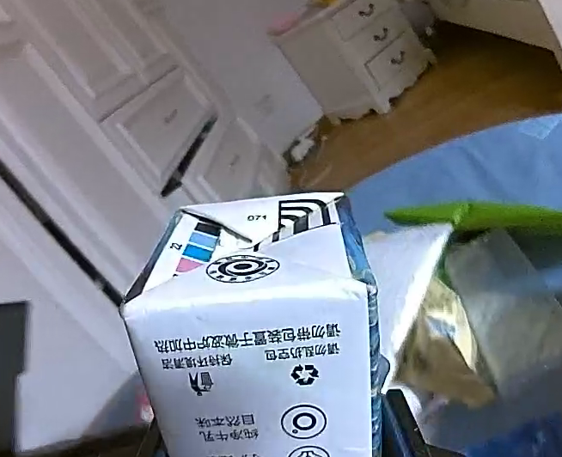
The distance between the lens and the spot at pixel <19, 291> is seventy-three centimetres.
Between the spot at pixel <469, 88> and the spot at pixel <173, 269>, the nearer to the camera turns out to be the spot at pixel <173, 269>.
Given the spot at pixel <418, 30> and the spot at pixel <228, 115>, the farther one from the lens is the spot at pixel <418, 30>.
